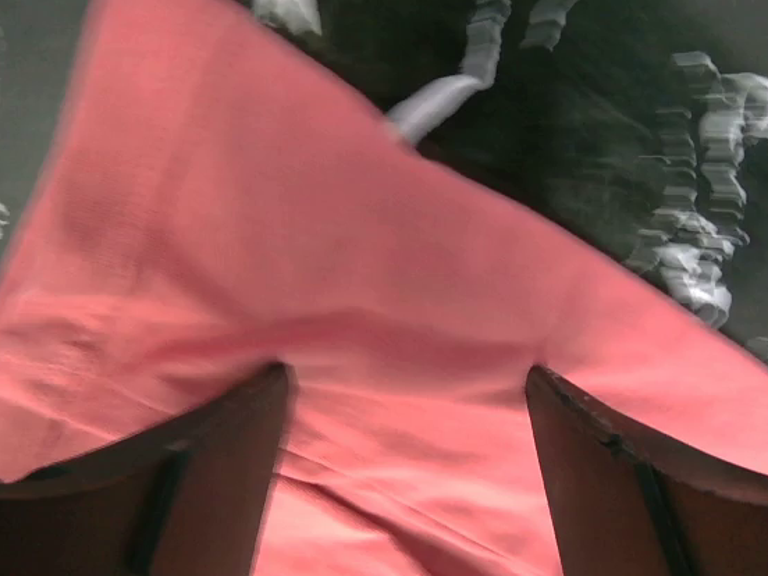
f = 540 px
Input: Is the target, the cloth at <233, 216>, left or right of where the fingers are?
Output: Left.
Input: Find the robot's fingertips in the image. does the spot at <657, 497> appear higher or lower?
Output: Lower.
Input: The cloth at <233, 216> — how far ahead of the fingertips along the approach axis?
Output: 1.6 centimeters.
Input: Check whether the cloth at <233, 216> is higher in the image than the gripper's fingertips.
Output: Yes.
